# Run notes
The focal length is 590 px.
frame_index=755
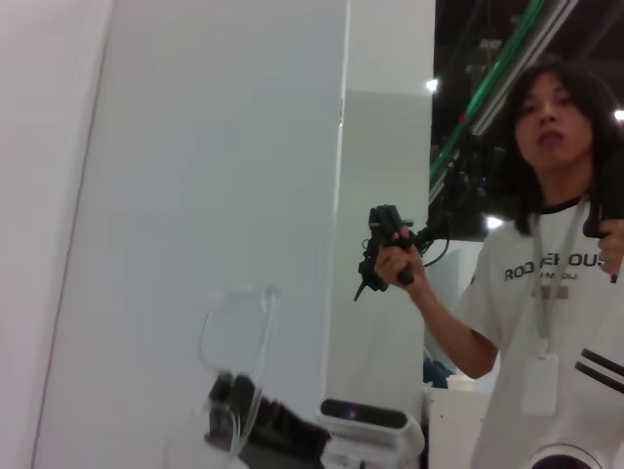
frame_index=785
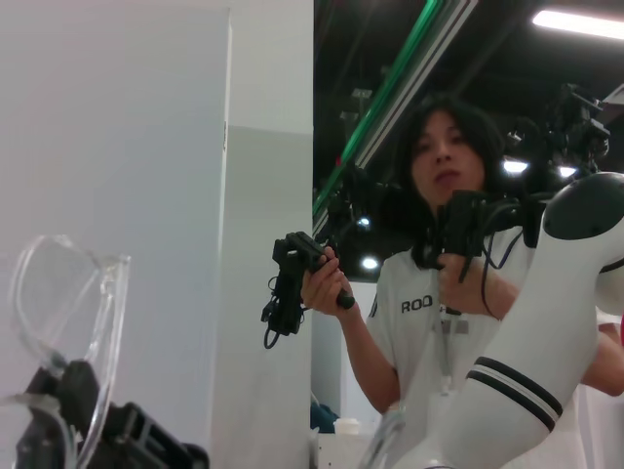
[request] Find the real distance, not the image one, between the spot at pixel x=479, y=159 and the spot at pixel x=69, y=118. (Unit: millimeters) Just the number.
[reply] 742
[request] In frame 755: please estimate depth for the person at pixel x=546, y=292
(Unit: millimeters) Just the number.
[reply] 1042
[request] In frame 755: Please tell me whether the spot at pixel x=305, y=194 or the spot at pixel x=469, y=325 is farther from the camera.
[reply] spot at pixel x=469, y=325
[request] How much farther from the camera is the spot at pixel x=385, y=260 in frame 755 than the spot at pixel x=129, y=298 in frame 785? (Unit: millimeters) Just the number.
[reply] 336
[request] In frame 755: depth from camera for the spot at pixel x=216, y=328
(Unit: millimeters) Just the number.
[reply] 848
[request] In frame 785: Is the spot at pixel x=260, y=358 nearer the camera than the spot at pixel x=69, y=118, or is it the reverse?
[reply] spot at pixel x=69, y=118
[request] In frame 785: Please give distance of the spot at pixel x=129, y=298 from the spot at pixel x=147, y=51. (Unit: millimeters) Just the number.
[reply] 370
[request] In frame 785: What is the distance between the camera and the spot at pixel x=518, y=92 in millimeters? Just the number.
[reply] 4811
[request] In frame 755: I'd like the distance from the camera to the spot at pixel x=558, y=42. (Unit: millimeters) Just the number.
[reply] 4664
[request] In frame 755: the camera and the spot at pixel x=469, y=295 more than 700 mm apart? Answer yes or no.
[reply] yes
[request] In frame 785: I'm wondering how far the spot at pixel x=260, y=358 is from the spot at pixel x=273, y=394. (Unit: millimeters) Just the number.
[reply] 119
